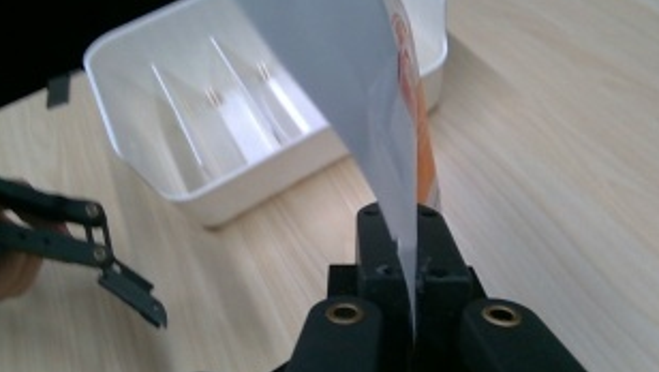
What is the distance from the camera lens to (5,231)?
221mm

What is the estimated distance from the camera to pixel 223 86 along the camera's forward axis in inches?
16.30

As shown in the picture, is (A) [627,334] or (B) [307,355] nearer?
(B) [307,355]

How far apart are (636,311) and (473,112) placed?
0.18 m

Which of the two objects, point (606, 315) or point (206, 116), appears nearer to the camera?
point (606, 315)

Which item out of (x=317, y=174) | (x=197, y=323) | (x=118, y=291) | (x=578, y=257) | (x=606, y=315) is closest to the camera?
(x=118, y=291)

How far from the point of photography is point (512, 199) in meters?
0.31

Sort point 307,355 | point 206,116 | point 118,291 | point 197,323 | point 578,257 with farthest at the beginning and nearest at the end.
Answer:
point 206,116, point 197,323, point 578,257, point 118,291, point 307,355

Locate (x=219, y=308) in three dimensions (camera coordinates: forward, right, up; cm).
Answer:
(30.5, -7.2, -8.1)

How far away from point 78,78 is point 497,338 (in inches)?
20.98

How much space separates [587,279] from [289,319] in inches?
7.14

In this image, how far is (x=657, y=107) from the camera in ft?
1.07

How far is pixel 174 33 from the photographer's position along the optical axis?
0.36 metres

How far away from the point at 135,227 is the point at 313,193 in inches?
5.49

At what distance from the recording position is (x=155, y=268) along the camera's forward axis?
1.097 feet

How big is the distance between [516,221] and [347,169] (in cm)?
12.6

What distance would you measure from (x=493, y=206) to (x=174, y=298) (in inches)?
8.82

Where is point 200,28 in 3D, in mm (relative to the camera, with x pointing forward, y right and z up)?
(371, -100, 123)

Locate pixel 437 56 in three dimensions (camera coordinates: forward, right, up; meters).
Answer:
(0.338, 0.079, 0.094)

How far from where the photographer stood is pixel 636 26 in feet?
1.25

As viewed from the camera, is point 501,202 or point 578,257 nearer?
point 578,257

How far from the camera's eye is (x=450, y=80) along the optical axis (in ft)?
1.26

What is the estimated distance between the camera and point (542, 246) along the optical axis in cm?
28.4
